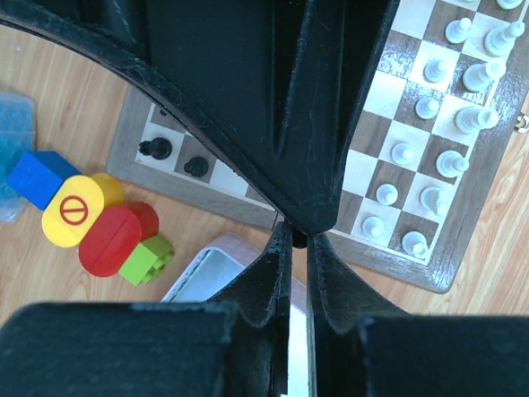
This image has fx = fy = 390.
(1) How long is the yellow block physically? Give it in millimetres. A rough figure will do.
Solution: Around 68 millimeters, longest side.
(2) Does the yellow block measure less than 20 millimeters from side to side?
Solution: No
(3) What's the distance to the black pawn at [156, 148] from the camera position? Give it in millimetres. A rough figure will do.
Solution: I'd say 292 millimeters.
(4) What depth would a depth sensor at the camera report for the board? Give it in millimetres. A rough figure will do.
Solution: Looks like 302 millimeters.
